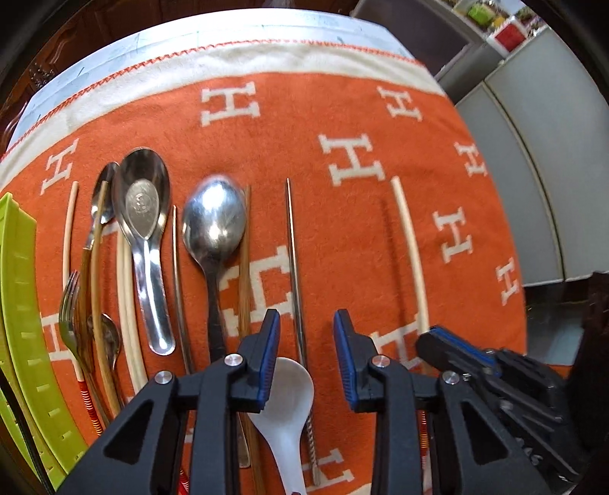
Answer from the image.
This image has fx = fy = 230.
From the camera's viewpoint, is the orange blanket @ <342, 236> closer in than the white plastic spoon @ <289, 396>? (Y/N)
N.
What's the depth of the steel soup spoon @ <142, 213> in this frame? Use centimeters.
Around 12.0 centimeters.
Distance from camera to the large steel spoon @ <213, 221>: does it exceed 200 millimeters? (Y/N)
N.
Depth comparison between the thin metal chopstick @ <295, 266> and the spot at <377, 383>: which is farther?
The thin metal chopstick @ <295, 266>.
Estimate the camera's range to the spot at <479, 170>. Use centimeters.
Around 20.9 centimeters.
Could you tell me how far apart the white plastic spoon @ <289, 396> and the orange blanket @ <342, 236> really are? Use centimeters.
Around 10.6 centimeters.
